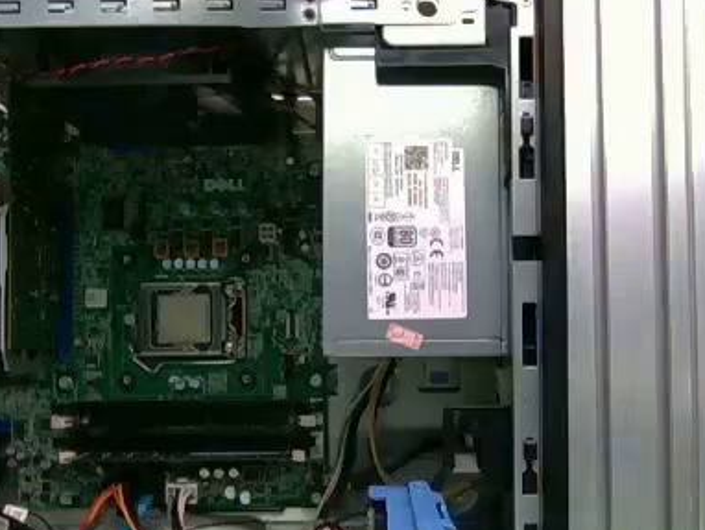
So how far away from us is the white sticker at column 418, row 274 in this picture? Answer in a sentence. Looking through the camera, the white sticker at column 418, row 274 is about 31.6 centimeters away.
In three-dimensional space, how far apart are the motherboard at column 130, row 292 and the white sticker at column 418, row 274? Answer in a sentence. The white sticker at column 418, row 274 lies at a distance from the motherboard at column 130, row 292 of about 22.1 centimeters.
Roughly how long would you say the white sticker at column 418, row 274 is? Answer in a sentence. The overall length of the white sticker at column 418, row 274 works out to 7.7 centimeters.
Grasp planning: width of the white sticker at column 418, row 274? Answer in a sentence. The width across the white sticker at column 418, row 274 works out to 4.1 centimeters.
